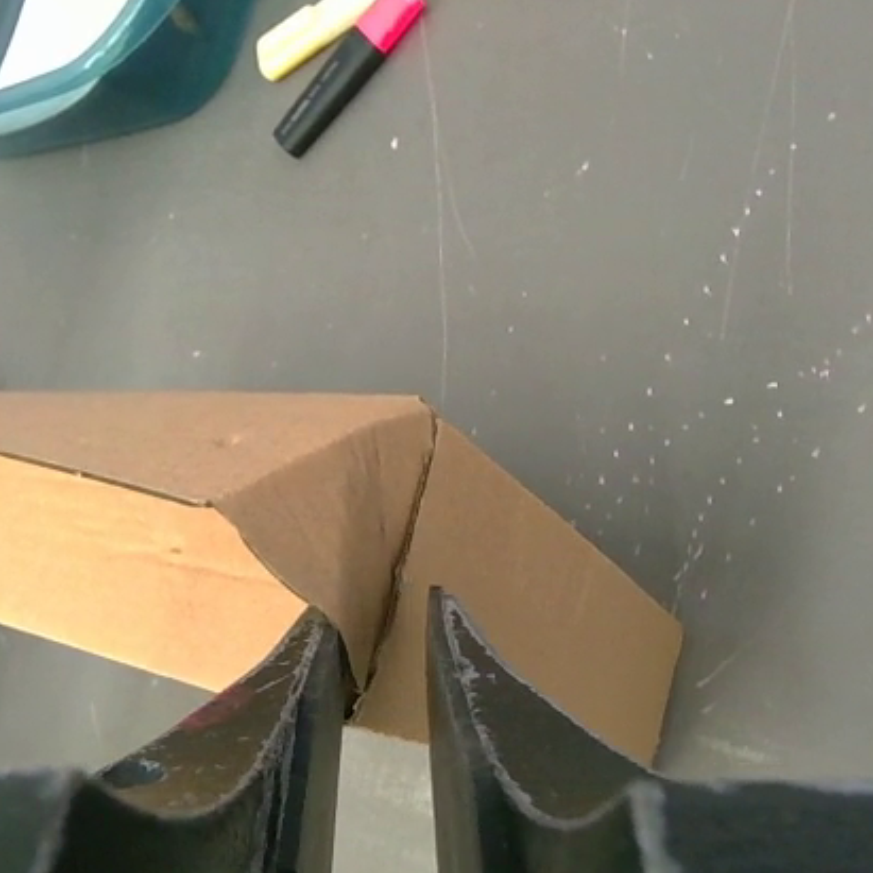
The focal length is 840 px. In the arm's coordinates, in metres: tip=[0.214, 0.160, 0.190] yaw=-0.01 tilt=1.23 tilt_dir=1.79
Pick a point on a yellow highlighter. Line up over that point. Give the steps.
Yellow highlighter: at (285, 45)
Spot straight below the gripper: (556, 649)
Error right in the image ≈ -0.181 m
Error up in the image ≈ 0.358 m
Image right, in the arm's axes = (cos(yaw), sin(yaw)) = (cos(-0.01), sin(-0.01)) = (1.000, -0.010)
Image up, in the arm's axes = (-sin(yaw), cos(yaw)) = (0.010, 1.000)
Move = error right × image right + error up × image up = -0.181 × (1.000, -0.010) + 0.358 × (0.010, 1.000) = (-0.177, 0.360) m
New position = tip + move = (0.214, 0.160) + (-0.177, 0.360) = (0.037, 0.520) m
Length of the move = √((-0.177)² + 0.360²) = 0.401 m
Lined up before moving (within 0.02 m)? 0.401 ≥ 0.02, so no
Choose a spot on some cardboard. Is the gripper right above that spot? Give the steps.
Cardboard: at (158, 532)
Spot straight below the gripper: (556, 649)
Error right in the image ≈ -0.085 m
Error up in the image ≈ 0.029 m
Image right, in the arm's axes = (cos(yaw), sin(yaw)) = (cos(-0.01), sin(-0.01)) = (1.000, -0.010)
Image up, in the arm's axes = (-sin(yaw), cos(yaw)) = (0.010, 1.000)
Move = error right × image right + error up × image up = -0.085 × (1.000, -0.010) + 0.029 × (0.010, 1.000) = (-0.085, 0.030) m
New position = tip + move = (0.214, 0.160) + (-0.085, 0.030) = (0.129, 0.190) m
Length of the move = √((-0.085)² + 0.030²) = 0.090 m
Lined up (within 0.02 m)? 0.090 ≥ 0.02, so no
